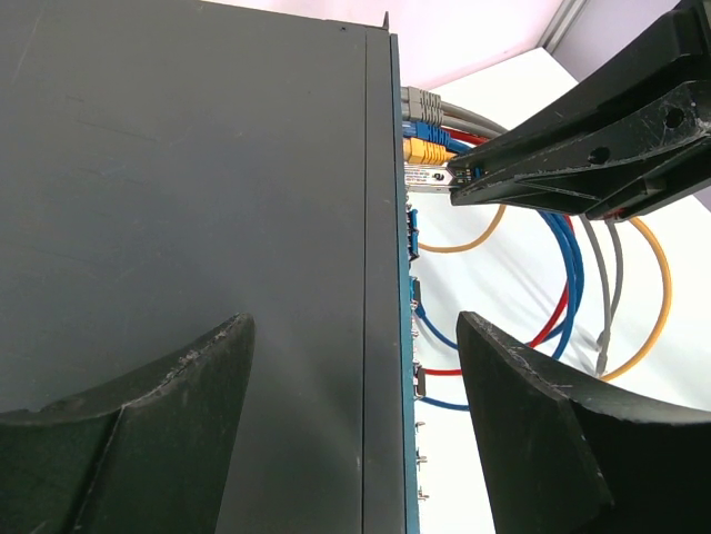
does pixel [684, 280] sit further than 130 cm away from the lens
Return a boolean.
False
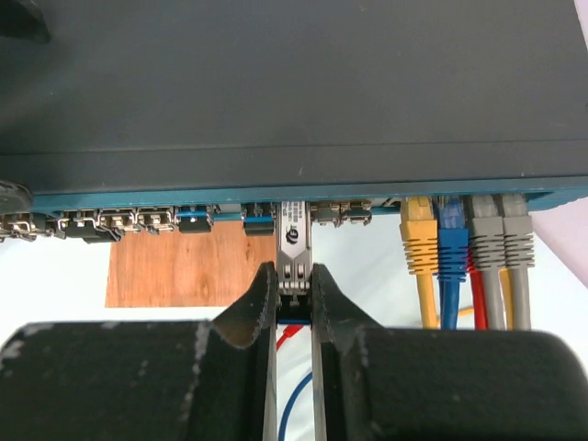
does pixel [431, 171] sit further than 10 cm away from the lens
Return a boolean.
True
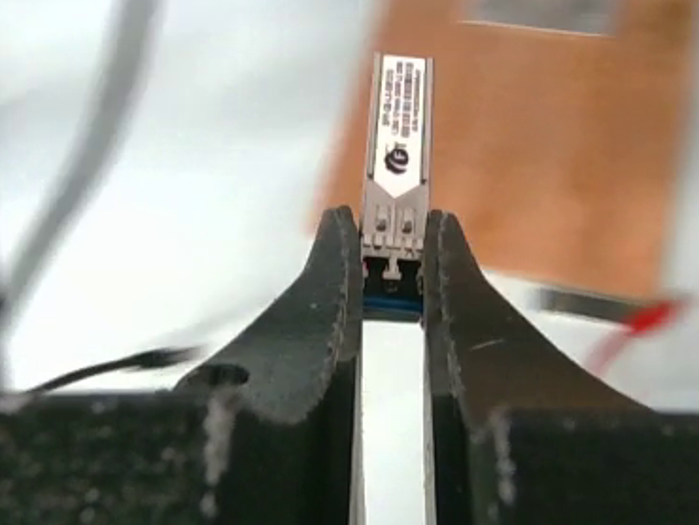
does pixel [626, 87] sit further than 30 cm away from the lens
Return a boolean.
True
